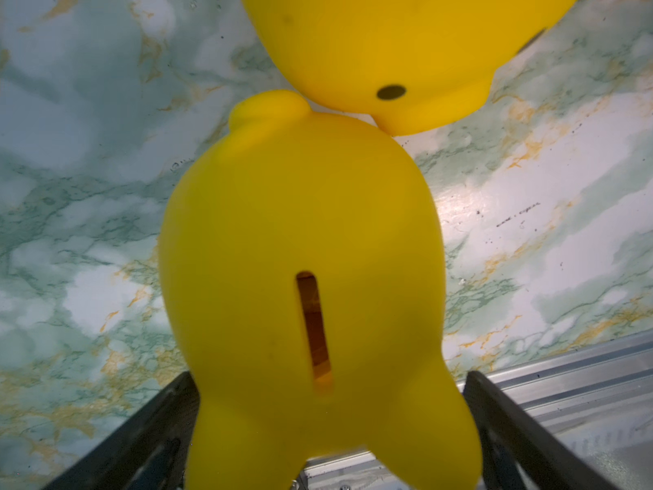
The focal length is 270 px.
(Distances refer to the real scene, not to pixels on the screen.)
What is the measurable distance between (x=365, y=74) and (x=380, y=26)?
0.012 m

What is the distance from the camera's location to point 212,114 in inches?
5.22

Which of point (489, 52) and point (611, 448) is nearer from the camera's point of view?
point (489, 52)

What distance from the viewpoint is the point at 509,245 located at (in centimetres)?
17.7

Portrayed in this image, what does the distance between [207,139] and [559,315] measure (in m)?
0.260

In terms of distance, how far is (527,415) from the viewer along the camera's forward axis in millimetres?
74

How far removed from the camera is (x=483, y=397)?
8.5 cm

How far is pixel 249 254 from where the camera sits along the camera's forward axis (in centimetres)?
6.5

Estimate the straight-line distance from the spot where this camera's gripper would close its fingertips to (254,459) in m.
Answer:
0.032

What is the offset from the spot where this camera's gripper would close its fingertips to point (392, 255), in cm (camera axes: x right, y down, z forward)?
(1.6, -4.3, -3.1)

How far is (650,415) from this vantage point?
0.256 metres

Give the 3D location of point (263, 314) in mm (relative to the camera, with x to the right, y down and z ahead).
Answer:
(-15, 15, 66)

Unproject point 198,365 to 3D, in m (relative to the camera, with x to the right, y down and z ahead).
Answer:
(-0.033, 0.029, 0.073)

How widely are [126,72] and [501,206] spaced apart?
0.689ft

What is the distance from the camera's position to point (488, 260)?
18.0 centimetres

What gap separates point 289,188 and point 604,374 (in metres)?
0.312

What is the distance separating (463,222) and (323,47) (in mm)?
135

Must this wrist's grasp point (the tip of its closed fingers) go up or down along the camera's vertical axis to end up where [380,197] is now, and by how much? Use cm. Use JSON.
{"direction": "up", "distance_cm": 5.7}

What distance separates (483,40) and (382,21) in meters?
0.026

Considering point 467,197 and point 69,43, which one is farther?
point 467,197

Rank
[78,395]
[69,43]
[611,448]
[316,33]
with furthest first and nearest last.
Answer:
[611,448] > [78,395] > [69,43] > [316,33]

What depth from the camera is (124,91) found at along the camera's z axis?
0.126m

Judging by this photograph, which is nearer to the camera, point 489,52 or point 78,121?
point 489,52

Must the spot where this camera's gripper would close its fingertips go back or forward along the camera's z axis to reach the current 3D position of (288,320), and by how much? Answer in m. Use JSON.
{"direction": "back", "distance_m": 0.031}

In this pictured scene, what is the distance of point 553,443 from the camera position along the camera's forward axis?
0.066 metres

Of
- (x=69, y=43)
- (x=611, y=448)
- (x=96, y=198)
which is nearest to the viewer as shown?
(x=69, y=43)

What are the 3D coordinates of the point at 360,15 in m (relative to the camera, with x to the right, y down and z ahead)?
(0.008, -0.049, 0.060)
